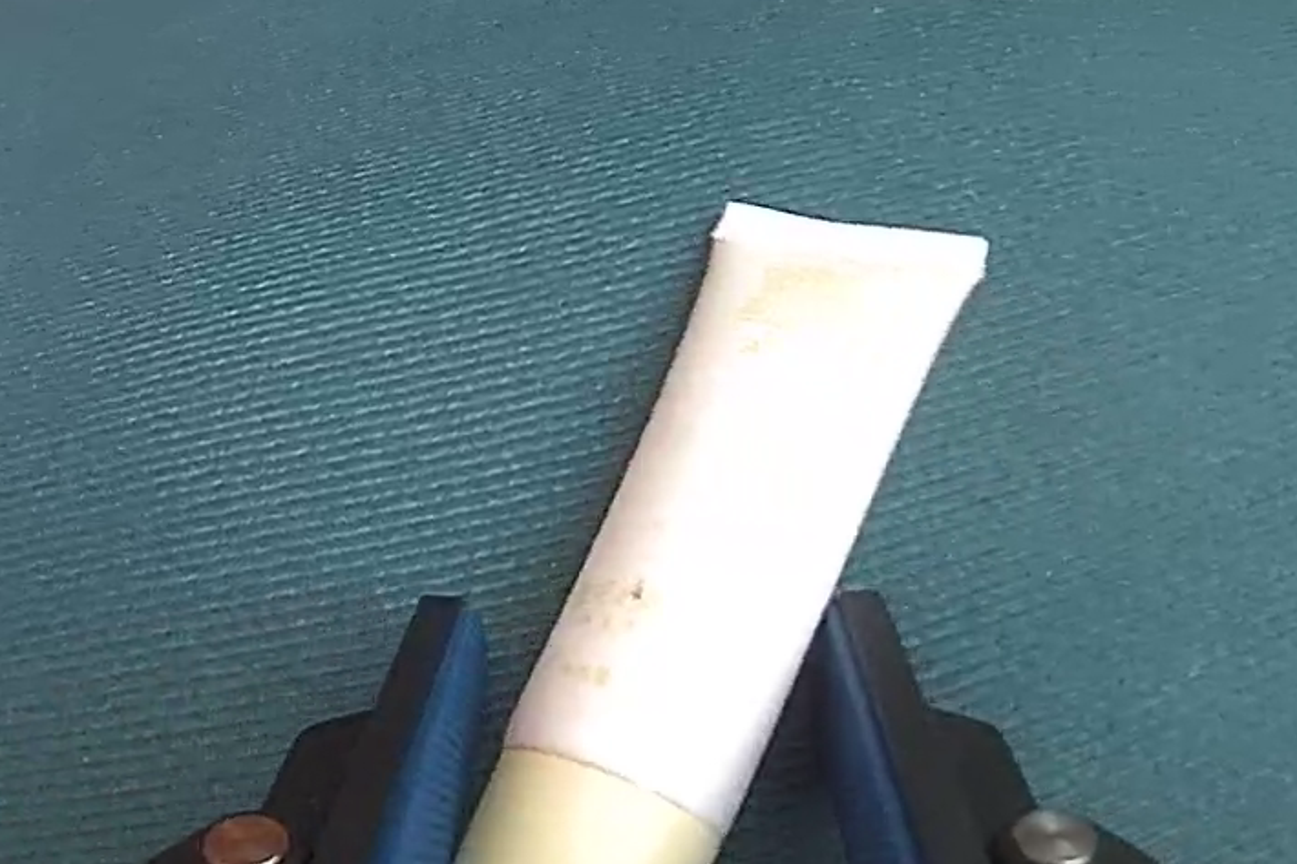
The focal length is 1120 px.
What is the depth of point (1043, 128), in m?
0.185
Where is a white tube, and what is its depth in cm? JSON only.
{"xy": [651, 698], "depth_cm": 10.6}
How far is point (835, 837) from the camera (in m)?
0.113
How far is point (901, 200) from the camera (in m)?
0.175
